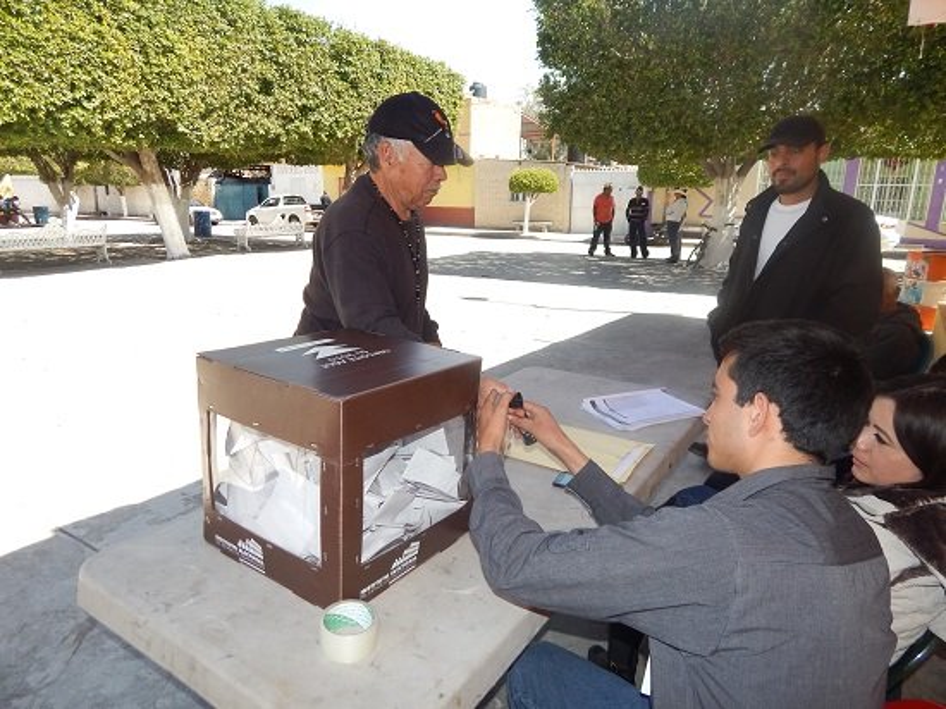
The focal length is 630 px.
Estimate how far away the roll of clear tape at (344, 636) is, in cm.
112.0
